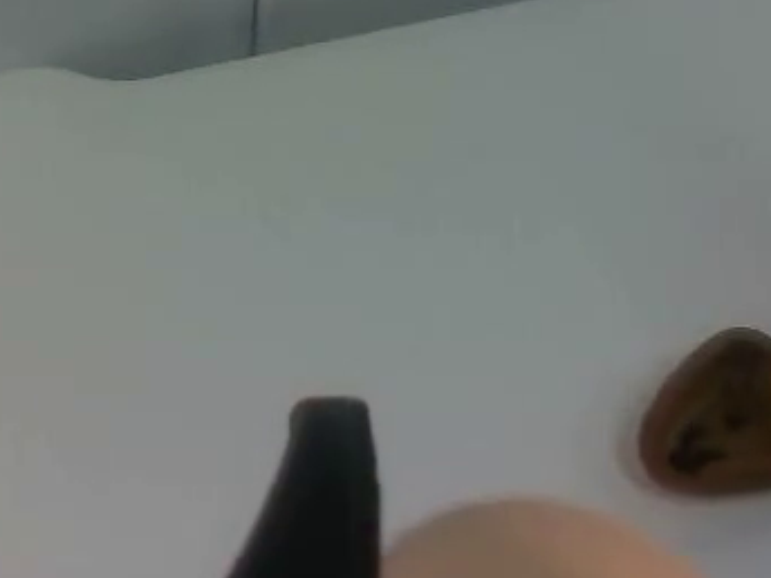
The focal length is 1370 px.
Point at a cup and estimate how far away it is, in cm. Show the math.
Position in the image: (747, 413)
Edges: (730, 329), (753, 491)
Span in the image = sqrt((753 - 730)**2 + (491 - 329)**2) = 164 px
True span ~ 7.4 cm
Distance = focal length * true span / span in the image = 1370 * 7.4 / 164 = 61.8 cm
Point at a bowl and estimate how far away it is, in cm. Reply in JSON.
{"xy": [543, 574], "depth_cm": 48.8}
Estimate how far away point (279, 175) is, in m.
0.703
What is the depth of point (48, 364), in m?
0.610
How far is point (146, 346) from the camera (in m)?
0.620
